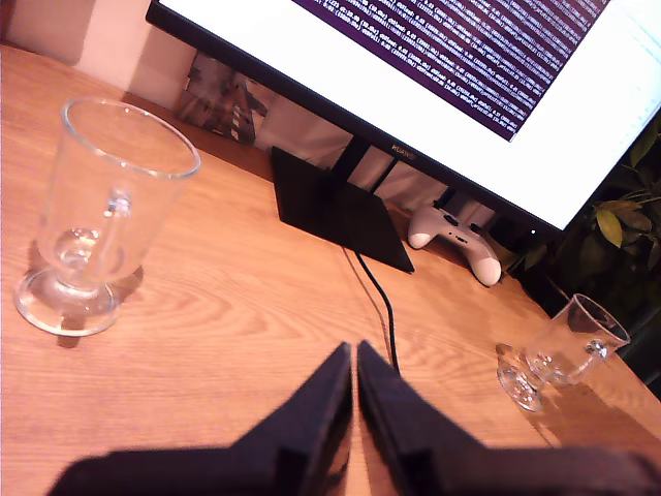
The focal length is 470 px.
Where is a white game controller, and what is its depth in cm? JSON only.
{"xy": [430, 221], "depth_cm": 65.0}
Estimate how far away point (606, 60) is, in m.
0.52
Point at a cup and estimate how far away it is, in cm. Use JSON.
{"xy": [122, 167], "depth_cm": 19.6}
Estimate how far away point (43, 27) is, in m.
0.47
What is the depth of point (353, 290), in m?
0.46
